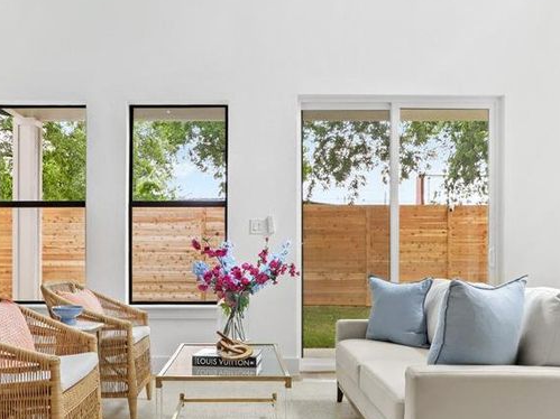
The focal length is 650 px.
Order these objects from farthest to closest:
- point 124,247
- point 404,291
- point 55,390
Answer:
point 124,247
point 404,291
point 55,390

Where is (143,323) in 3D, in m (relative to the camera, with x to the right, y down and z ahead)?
(-0.96, 0.80, 4.46)

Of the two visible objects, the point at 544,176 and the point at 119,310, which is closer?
the point at 119,310

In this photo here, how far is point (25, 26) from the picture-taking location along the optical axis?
5.37 metres

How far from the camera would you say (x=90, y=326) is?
3577mm

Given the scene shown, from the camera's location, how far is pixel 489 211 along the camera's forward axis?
5622 mm

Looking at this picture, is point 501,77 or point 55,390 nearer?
point 55,390

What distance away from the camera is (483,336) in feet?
8.65

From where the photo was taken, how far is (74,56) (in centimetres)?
539

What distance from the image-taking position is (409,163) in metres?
5.63

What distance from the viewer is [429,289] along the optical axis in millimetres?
4108

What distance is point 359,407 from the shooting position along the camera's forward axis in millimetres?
3393

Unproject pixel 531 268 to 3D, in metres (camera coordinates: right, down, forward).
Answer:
(2.07, 0.49, 5.49)

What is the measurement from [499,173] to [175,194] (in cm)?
274

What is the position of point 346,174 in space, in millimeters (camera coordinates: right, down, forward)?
(563, -300, 5621)

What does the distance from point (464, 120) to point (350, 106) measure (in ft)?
3.21

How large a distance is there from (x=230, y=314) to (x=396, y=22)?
3225mm

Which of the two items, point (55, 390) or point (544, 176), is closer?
point (55, 390)

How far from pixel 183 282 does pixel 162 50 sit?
1957mm

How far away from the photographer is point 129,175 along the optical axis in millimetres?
5437

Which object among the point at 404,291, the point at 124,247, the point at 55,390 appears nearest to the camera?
the point at 55,390

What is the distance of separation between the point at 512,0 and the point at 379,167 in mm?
1752

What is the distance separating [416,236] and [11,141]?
11.7 ft
